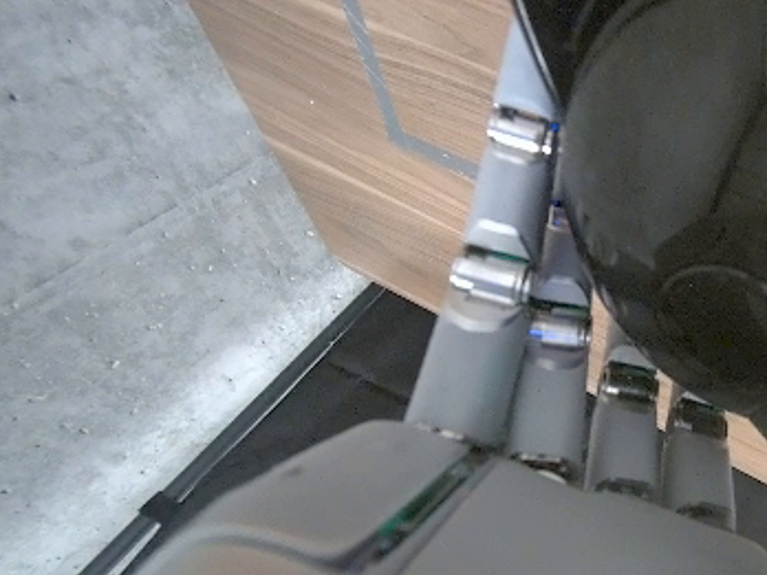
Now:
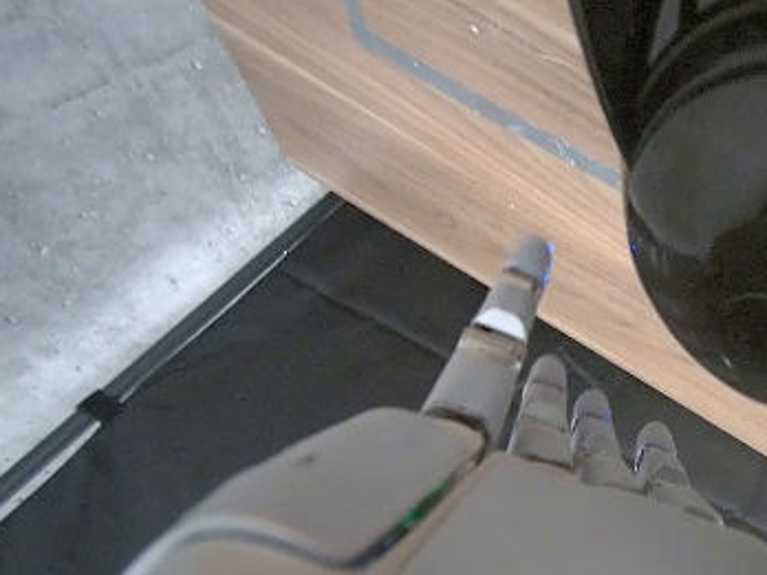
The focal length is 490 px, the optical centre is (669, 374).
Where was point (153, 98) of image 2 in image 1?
[214, 215]
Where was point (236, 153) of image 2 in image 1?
[287, 256]
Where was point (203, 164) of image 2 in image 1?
[258, 269]
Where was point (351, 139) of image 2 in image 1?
[389, 232]
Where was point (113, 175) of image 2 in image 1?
[178, 288]
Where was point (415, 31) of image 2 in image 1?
[444, 127]
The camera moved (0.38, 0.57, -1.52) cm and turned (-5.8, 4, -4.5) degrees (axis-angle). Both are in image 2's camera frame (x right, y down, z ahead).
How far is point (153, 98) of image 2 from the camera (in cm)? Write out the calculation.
Match in image 1: (214, 215)
Lens distortion: small, but non-square pixels can throw off triangulation
Depth by eye ~ 53.8 cm
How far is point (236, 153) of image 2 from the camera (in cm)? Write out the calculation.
Match in image 1: (287, 256)
Lens distortion: small, but non-square pixels can throw off triangulation
Depth by eye ~ 60.5 cm
